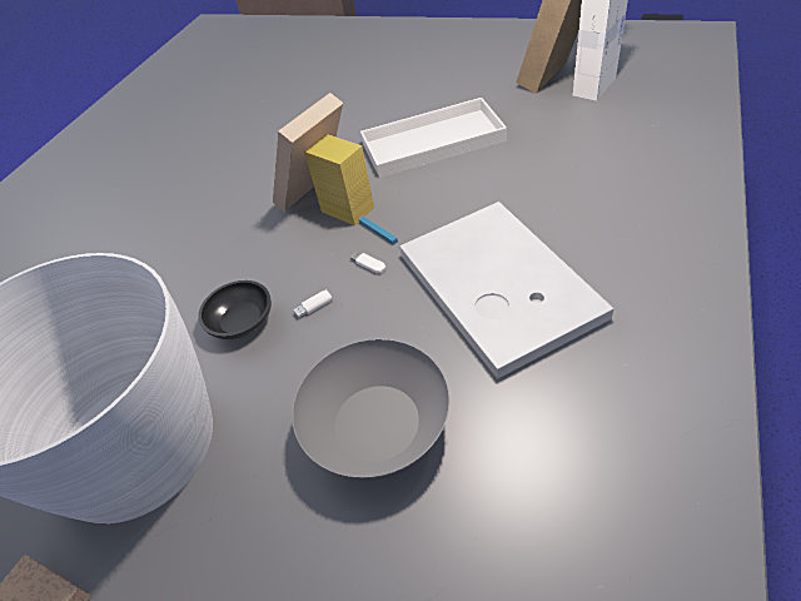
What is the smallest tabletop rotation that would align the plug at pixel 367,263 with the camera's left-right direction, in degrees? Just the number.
39
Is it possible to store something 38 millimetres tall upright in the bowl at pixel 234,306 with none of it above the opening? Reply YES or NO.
NO.
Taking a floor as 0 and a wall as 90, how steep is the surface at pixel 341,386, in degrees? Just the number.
43
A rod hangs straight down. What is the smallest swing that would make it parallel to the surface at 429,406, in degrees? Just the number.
46
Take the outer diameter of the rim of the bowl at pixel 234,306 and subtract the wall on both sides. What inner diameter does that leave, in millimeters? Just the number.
79
